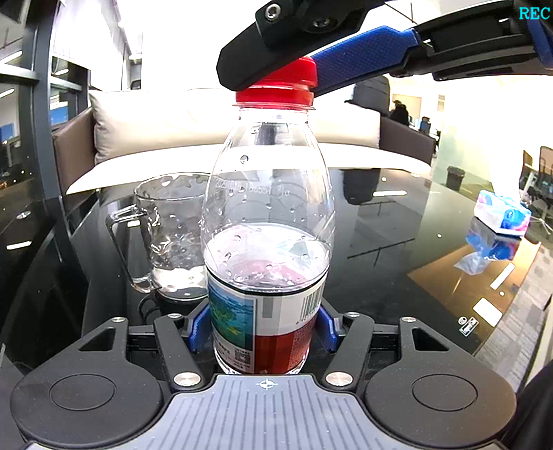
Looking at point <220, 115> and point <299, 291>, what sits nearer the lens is point <299, 291>.
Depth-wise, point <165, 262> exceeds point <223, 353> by 8.6 centimeters.
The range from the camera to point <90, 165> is 106.7 centimeters.
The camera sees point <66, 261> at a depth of 27.5 centimeters.
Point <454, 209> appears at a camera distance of 53.9 centimeters.
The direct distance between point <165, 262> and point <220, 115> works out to 138.3 centimeters.
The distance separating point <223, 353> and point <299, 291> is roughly 5.8 centimeters.
